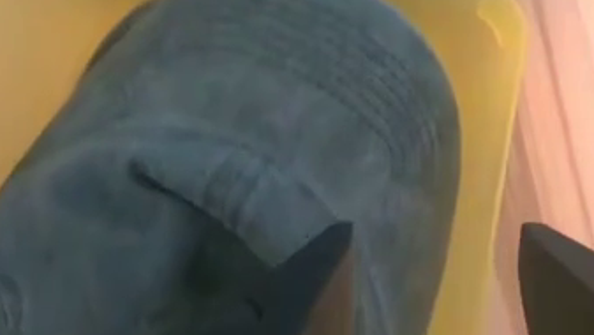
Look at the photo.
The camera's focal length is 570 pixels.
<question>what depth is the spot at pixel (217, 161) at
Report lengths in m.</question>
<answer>About 0.153 m.</answer>
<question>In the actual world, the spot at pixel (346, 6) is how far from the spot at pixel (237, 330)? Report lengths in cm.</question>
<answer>About 13.4 cm.</answer>
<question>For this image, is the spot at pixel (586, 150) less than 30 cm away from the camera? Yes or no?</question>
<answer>Yes.</answer>
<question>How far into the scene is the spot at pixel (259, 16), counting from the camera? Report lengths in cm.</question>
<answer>About 17.7 cm.</answer>
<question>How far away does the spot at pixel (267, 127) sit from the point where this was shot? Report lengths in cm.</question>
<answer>About 16.4 cm.</answer>
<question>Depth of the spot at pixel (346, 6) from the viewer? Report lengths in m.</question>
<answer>About 0.178 m.</answer>
